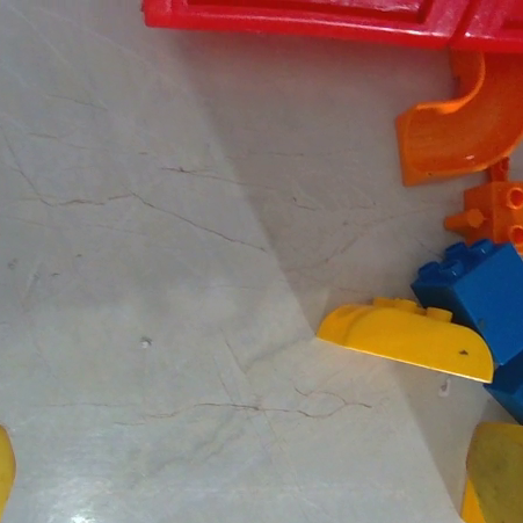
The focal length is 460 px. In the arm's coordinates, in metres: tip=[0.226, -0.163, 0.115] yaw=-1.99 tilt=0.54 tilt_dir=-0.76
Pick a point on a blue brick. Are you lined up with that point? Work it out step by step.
Blue brick: pixel (482, 282)
Where the gripper would land: (190, 375)
Offset right in the image: about 0.110 m
Offset up in the image: about 0.037 m
Image right, in the arm's axes = (cos(yaw), sin(yaw)) = (cos(-1.99), sin(-1.99)) = (-0.407, -0.913)
Image up, in the arm's axes = (-sin(yaw), cos(yaw)) = (0.913, -0.407)
Move = offset right * image right + offset up * image up = 0.110 * (-0.407, -0.913) + 0.037 * (0.913, -0.407) = (-0.011, -0.115) m
Goal = tip + move = (0.226, -0.163) + (-0.011, -0.115) = (0.215, -0.278) m
Length of the move = sqrt((-0.011)^2 + (-0.115)^2) = 0.116 m
Lined up (within 0.02 m)? 0.116 >= 0.02, so no
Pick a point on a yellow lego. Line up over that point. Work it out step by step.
Yellow lego: pixel (390, 328)
Where the gripper would land: (190, 375)
Offset right in the image: about 0.071 m
Offset up in the image: about 0.020 m
Image right, in the arm's axes = (cos(yaw), sin(yaw)) = (cos(-1.99), sin(-1.99)) = (-0.407, -0.913)
Image up, in the arm's axes = (-sin(yaw), cos(yaw)) = (0.913, -0.407)
Move = offset right * image right + offset up * image up = 0.071 * (-0.407, -0.913) + 0.020 * (0.913, -0.407) = (-0.011, -0.073) m
Goal = tip + move = (0.226, -0.163) + (-0.011, -0.073) = (0.215, -0.236) m
Length of the move = sqrt((-0.011)^2 + (-0.073)^2) = 0.074 m
Lined up before the move (within 0.02 m)? 0.074 >= 0.02, so no
